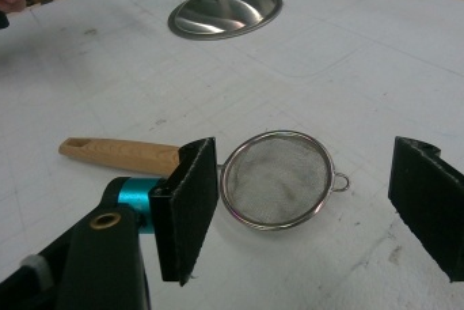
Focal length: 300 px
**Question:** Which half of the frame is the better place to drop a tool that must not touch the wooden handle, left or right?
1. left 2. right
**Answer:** 2

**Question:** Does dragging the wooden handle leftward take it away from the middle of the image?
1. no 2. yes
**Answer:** 2

